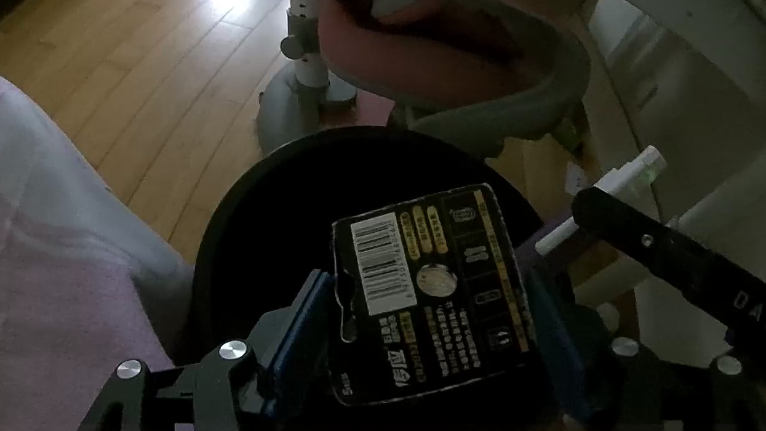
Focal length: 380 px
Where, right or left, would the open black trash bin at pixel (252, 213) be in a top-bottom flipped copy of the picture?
left

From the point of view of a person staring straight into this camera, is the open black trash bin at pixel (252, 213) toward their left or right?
right

